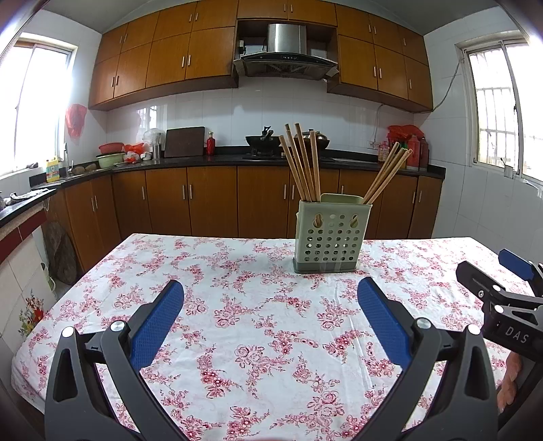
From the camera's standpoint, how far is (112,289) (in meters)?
0.28

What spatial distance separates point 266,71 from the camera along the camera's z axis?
1.53 metres

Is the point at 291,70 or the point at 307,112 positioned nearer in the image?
the point at 291,70

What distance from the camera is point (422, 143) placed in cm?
157.2

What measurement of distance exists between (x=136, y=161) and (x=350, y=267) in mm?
2080

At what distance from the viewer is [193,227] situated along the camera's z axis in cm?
155.5

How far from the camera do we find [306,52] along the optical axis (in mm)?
1350

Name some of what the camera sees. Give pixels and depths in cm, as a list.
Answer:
- floral tablecloth (258, 305): 29.7 cm
- pale green perforated utensil holder (328, 237): 36.3 cm

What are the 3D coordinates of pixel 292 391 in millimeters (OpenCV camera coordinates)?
(22, 177, 162)

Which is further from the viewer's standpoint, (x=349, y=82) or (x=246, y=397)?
(x=349, y=82)

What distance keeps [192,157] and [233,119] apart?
0.54m

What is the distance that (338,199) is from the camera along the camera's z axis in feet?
1.28

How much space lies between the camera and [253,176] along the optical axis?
144.3 cm

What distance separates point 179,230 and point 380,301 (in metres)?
1.67

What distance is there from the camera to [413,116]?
1.79 meters

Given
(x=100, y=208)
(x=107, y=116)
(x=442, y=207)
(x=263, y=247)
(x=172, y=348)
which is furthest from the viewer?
(x=107, y=116)

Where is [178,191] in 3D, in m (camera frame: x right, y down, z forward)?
(-0.691, -0.219, 1.448)

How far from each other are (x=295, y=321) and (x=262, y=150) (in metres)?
1.52
